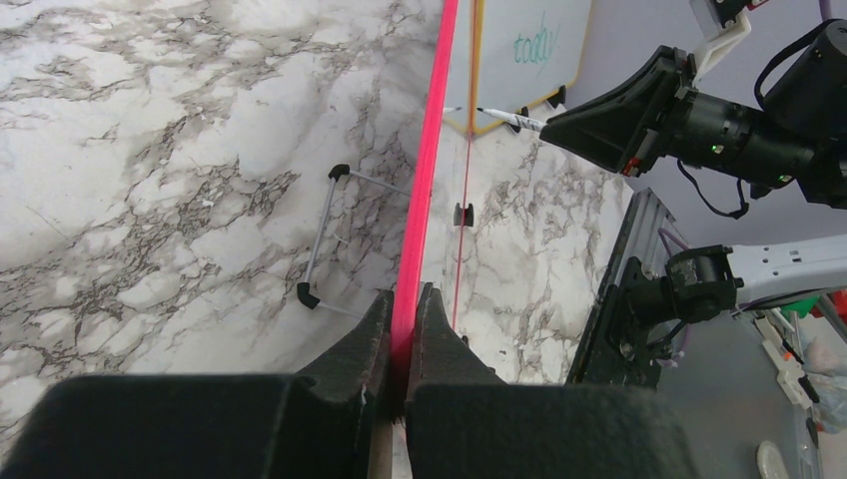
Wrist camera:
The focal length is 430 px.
The lateral shift required before the jaws line up with the white marker at (x=533, y=125) is 5 inches right.
The distance from the fingertips to the pink strip at (x=424, y=170) is 2 inches.
The approach-axis offset between the TCP and the white marker at (x=533, y=125) is 11 inches.
